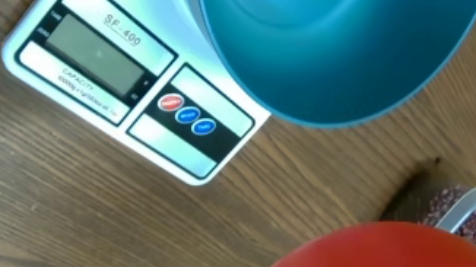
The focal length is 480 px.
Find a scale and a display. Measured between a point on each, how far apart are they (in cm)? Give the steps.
Scale: at (107, 47), depth ≈ 25.2 cm
Display: at (73, 40), depth ≈ 24.3 cm
Difference in the image plane ≈ 1.5 cm
Depth difference = 25.2 - 24.3 = 0.9 cm
Distance = √(difference in the image plane² + depth difference²) = √(1.5² + 0.9²) = 1.7 cm
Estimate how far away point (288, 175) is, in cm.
38.0
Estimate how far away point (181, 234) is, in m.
0.35
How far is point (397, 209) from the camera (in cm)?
44.6
